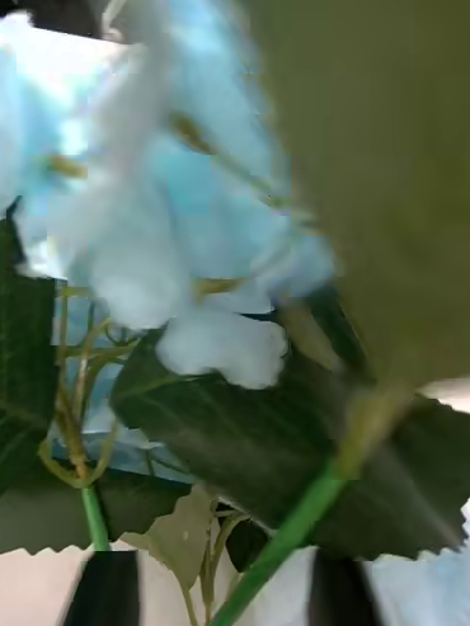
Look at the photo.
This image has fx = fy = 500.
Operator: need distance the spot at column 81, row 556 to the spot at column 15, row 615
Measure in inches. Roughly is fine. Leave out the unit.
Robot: 1
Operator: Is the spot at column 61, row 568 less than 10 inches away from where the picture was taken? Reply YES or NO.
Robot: YES
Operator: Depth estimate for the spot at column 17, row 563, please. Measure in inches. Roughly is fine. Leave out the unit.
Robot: 7
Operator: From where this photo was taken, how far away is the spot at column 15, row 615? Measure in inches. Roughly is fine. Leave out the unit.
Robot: 7
